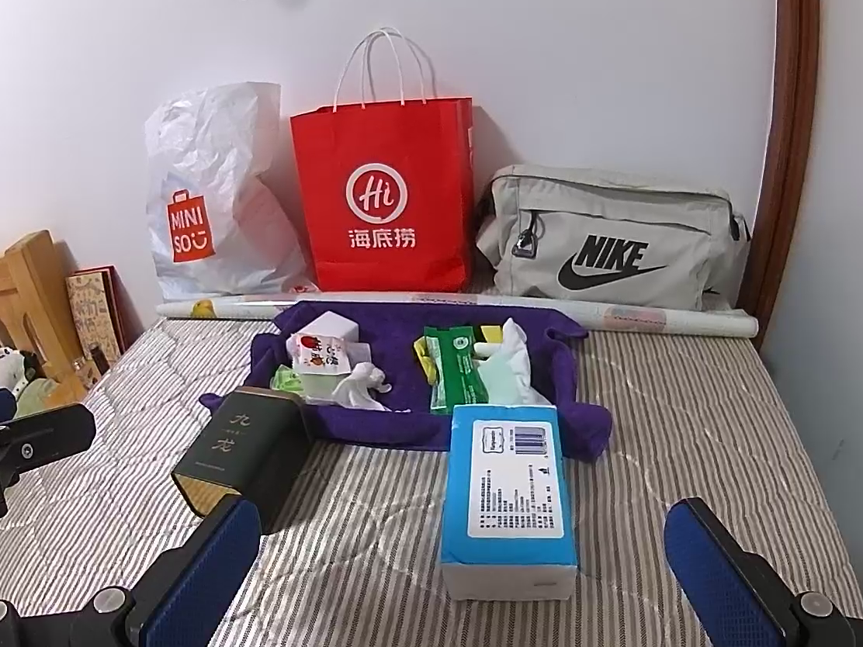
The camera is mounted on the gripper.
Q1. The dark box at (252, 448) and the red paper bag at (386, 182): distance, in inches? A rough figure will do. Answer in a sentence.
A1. The real-world distance between the dark box at (252, 448) and the red paper bag at (386, 182) is approximately 15 in.

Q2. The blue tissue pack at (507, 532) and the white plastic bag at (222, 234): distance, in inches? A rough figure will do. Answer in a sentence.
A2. The real-world distance between the blue tissue pack at (507, 532) and the white plastic bag at (222, 234) is approximately 21 in.

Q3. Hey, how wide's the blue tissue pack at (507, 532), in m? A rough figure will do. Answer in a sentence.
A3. The real width of the blue tissue pack at (507, 532) is roughly 0.09 m.

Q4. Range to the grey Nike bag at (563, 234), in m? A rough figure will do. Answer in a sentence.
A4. In camera coordinates, the grey Nike bag at (563, 234) has a depth of 0.59 m.

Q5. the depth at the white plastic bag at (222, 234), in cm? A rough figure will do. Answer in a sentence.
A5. The white plastic bag at (222, 234) is at a depth of 58 cm.

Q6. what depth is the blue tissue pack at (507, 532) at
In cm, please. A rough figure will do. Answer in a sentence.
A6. The distance between the lens and the blue tissue pack at (507, 532) is 30 cm.

